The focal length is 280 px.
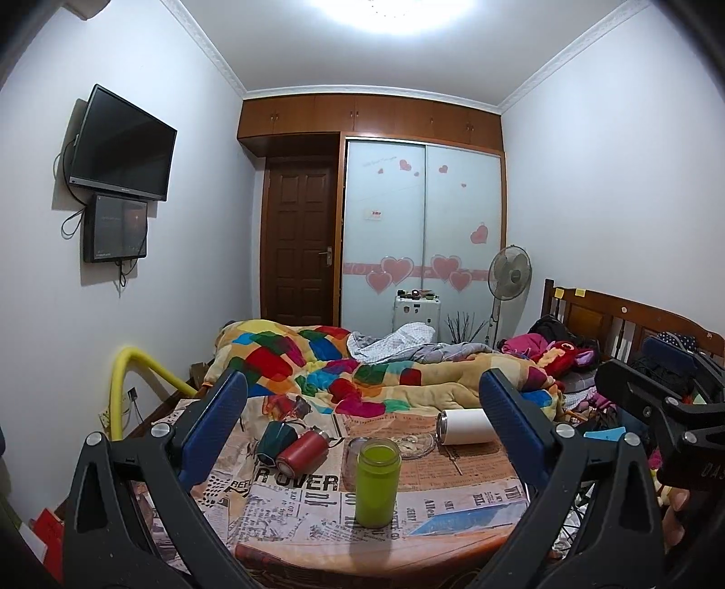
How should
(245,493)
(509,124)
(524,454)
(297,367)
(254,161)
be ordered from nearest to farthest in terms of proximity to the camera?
(524,454), (245,493), (297,367), (509,124), (254,161)

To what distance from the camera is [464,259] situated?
7.943 feet

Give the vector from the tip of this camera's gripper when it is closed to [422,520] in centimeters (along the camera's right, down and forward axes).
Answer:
(10.3, 36.1, 22.2)

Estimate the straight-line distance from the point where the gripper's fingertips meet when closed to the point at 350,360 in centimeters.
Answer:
105.2

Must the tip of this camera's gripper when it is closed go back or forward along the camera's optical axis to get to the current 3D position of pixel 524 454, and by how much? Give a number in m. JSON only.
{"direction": "back", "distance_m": 0.058}

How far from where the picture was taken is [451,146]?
224.4 cm

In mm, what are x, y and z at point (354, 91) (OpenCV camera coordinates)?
(-81, -1873, 2118)

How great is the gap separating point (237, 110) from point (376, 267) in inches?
80.93

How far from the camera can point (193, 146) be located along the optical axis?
150.6 centimetres

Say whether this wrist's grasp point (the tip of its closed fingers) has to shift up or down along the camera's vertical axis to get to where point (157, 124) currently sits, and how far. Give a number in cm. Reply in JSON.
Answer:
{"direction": "up", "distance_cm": 93.2}

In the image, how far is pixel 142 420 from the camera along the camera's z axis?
3.477 feet

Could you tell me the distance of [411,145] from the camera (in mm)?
2276

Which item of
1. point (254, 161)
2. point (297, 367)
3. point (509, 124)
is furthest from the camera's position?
point (254, 161)

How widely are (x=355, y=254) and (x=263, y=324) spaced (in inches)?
52.43

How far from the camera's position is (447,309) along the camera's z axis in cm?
247.2

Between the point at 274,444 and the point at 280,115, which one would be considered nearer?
the point at 274,444

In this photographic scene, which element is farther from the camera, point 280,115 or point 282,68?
point 280,115

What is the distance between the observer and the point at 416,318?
7.039 ft

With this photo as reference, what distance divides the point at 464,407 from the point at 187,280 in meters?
1.854

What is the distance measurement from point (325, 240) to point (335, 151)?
984 millimetres

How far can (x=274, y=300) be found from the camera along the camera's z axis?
10.112 feet

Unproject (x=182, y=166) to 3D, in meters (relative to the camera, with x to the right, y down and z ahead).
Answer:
(-1.201, -0.837, 1.425)

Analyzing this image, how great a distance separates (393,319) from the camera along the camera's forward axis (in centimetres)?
225.1

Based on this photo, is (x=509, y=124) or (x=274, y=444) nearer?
(x=274, y=444)

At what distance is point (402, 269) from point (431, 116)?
1.498 m

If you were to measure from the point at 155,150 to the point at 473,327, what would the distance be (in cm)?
281.0

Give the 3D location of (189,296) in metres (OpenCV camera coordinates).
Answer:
(-1.244, 0.029, 1.721)
